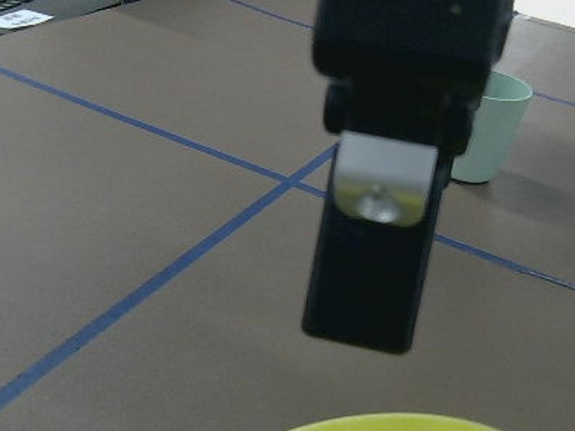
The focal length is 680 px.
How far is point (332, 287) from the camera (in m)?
0.13
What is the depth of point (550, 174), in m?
0.65
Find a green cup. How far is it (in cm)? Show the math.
Pixel: (507, 94)
Edges: (470, 183), (514, 77)
Size in pixels = sqrt((514 - 470)^2 + (183 - 77)^2) = 115 px
Real size: about 10.3 cm
Depth = focal length * real size / size in pixels = 680 * 10.3 / 115 = 60.9 cm
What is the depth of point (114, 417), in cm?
33.6
